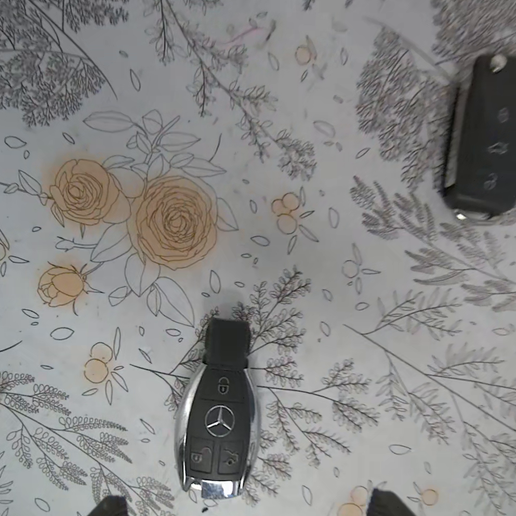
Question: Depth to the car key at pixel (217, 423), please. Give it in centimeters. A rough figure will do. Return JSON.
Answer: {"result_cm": 15}

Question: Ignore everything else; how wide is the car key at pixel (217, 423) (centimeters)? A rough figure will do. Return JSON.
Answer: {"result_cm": 3}

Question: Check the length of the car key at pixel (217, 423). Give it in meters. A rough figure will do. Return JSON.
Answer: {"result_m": 0.07}

